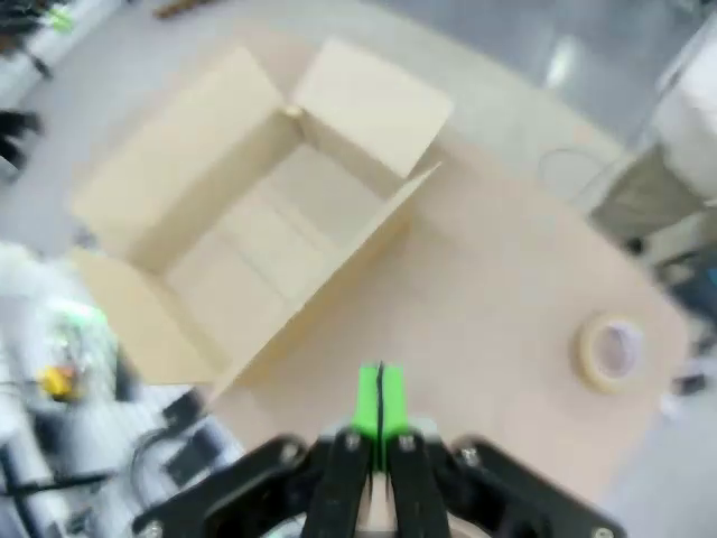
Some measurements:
As for the surface at (100, 114) and the surface at (236, 326), the farther away is the surface at (100, 114).
Between the surface at (384, 66) and the surface at (627, 20), the greater distance from the camera belongs to the surface at (627, 20).
The depth offset of the surface at (71, 191) relative to the surface at (614, 257) is 1.37 m.
The surface at (614, 257) lies at a distance from the surface at (384, 66) of about 0.44 m.
In camera coordinates, the surface at (571, 201) has a depth of 1.50 m.
